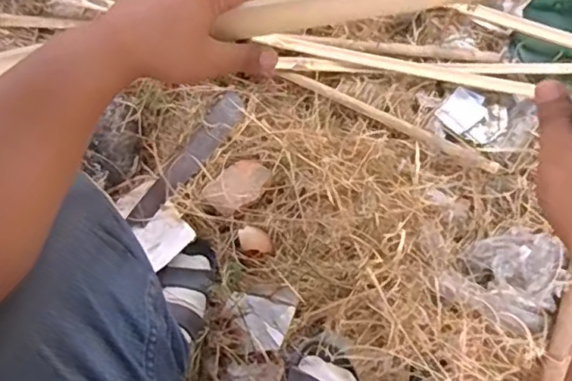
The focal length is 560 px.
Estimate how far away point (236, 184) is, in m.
0.841
